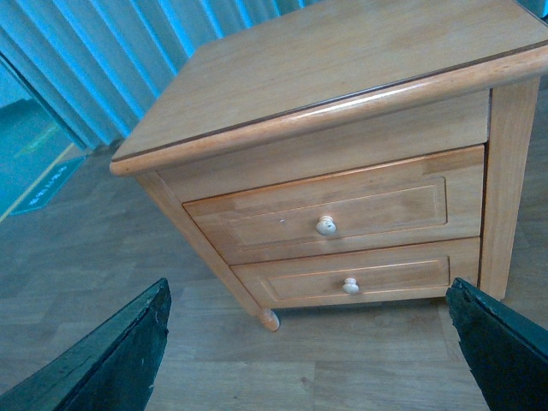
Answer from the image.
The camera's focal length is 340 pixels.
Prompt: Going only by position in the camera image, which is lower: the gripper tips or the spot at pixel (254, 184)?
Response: the gripper tips

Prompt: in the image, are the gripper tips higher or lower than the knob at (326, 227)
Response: lower

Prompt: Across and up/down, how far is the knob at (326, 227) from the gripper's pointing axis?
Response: right 57 mm, down 169 mm

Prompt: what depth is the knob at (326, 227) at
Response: 437 mm

